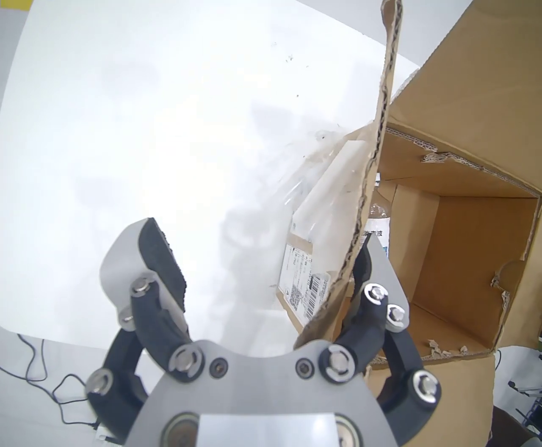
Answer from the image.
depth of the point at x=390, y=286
3.6 inches.
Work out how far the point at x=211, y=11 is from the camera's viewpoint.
10.4 inches.
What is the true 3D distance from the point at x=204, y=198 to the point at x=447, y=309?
17.6 inches.
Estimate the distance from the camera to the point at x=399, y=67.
13.1 inches.
